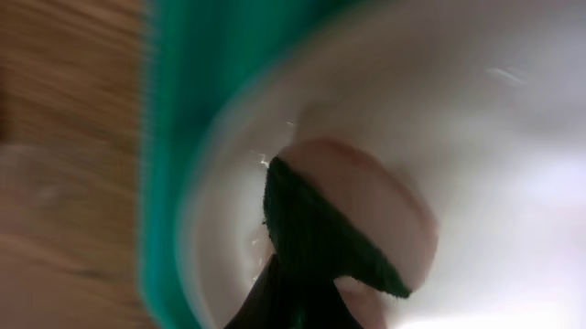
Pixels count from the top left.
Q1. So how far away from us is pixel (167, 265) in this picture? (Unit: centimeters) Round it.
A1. 14cm.

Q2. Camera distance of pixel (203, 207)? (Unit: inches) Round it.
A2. 5in.

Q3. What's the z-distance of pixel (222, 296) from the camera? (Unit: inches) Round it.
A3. 6in.

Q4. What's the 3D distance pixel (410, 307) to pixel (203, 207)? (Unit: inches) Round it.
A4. 4in.

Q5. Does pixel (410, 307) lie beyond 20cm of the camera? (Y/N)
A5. N.

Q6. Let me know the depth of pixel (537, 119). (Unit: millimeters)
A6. 83mm.

